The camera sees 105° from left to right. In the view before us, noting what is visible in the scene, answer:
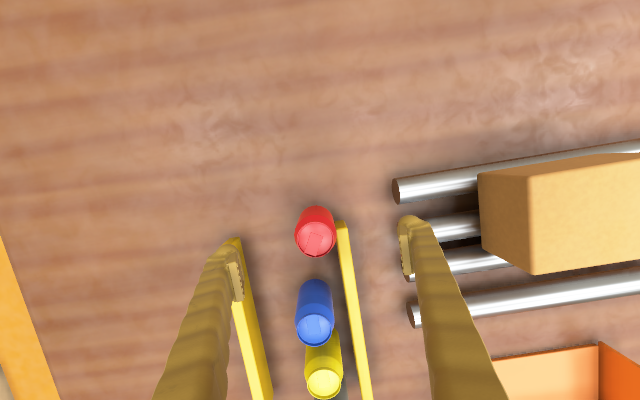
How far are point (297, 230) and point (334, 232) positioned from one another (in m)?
0.041

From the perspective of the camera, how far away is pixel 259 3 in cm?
31.2

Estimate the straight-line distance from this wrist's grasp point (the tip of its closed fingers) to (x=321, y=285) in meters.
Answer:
0.130

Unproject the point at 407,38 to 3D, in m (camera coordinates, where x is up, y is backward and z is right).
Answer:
(0.207, -0.319, 0.112)

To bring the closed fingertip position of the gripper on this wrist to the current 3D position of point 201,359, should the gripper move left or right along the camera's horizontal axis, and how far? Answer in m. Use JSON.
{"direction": "left", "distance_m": 0.045}

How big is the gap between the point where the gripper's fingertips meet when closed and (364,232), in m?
0.142

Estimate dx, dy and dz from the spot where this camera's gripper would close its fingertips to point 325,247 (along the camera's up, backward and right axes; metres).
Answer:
(-0.005, -0.040, 0.006)

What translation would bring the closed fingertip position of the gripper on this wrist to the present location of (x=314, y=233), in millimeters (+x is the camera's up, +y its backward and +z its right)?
(11, -37, -6)

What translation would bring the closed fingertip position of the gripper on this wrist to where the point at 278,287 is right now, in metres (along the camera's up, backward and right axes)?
(-0.083, -0.139, -0.061)

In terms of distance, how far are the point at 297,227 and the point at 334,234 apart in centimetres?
4.1

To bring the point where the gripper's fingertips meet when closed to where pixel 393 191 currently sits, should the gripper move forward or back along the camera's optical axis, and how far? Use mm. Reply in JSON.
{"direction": "forward", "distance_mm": 111}

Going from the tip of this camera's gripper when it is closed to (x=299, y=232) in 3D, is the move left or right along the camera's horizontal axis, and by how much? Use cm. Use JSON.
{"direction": "left", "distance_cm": 2.2}

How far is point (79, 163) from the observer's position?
339 millimetres

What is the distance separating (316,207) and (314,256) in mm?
74

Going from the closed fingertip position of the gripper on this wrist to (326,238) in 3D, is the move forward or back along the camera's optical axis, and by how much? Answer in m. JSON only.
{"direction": "forward", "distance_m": 0.039}

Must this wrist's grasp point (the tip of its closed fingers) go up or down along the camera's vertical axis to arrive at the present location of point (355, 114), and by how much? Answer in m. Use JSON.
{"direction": "up", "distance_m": 0.160}

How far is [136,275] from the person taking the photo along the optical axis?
0.364 meters

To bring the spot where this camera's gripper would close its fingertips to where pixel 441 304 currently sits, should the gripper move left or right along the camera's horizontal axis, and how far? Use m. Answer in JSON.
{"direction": "right", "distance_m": 0.049}

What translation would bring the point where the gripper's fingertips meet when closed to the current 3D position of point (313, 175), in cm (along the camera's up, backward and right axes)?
(8.0, -11.5, -0.9)

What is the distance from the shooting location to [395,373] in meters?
0.391
